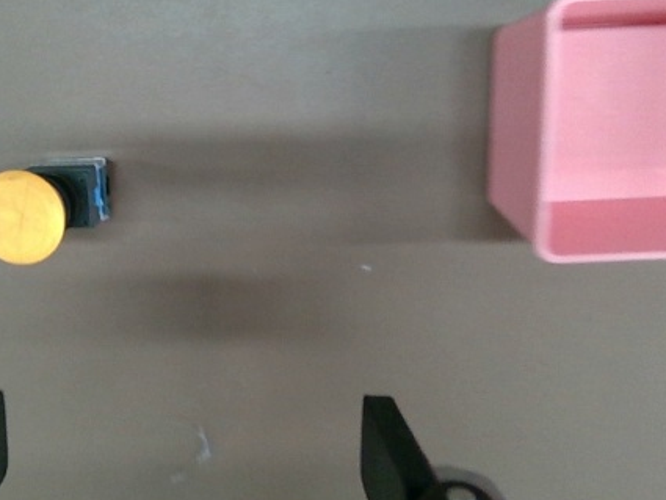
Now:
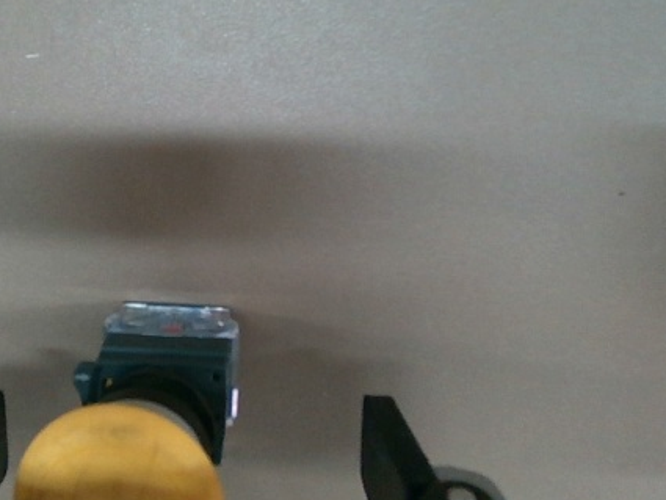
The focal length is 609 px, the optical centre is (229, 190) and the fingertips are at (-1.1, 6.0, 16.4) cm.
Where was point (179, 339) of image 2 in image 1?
[68, 166]
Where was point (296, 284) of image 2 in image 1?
[142, 140]
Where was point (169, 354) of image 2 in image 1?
[59, 170]
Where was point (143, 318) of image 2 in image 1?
[54, 163]
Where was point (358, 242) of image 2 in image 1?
[174, 114]
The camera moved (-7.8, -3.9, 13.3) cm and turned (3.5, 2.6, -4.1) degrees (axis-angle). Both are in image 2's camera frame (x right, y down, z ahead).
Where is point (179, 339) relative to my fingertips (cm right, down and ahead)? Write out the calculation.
Match in image 1: (68, 166)
Lens distortion: small
Corrected for the turn = (68, 166) rotated by (-3.5, -2.6, 4.1) degrees = (39, 191)
Shift in y = 191 - 339 = -148 px
Pixels from centre = 191 - 190 = 1 px
Depth = (focal length * move down - pixels from centre * move ahead) / shift = (609 * (-3.9) - 1 * 13.3) / (-148) = (-2375.1 - 13.3) / (-148) = -2388.4 / (-148) = 16.1 cm
Right of the camera = (x - centre x) * depth / focal length = (179 - 229) * 16.1 / 609 = -1.3 cm
Down from the camera = (y - centre y) * depth / focal length = (339 - 190) * 16.1 / 609 = 3.9 cm
From the fingertips = (right, down, depth) - fingertips = (-1.3, 3.9, 16.1) - (-1.1, 6.0, 16.4) = (-0.2, -2.1, -0.3) cm
Between the fingers? no
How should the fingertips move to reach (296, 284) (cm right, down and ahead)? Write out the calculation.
Match in image 1: (142, 140)
Lens distortion: small
Corrected for the turn = (142, 140) rotated by (-3.5, -2.6, 4.1) degrees = (116, 170)
Shift in x = 116 - 296 = -180 px
Pixels from centre = 116 - 229 = -113 px
Depth = (focal length * move right - pixels from centre * move ahead) / shift = (609 * (-7.8) - (-113) * 13.3) / (-180) = (-4750.2 - (-1502.9)) / (-180) = -3247.3 / (-180) = 18.0 cm
Right of the camera = (x - centre x) * depth / focal length = (296 - 229) * 18.0 / 609 = 2.0 cm
Down from the camera = (y - centre y) * depth / focal length = (284 - 190) * 18.0 / 609 = 2.8 cm
From the fingertips = (right, down, depth) - fingertips = (2.0, 2.8, 18.0) - (-1.1, 6.0, 16.4) = (3.1, -3.2, 1.6) cm
Between the fingers? no
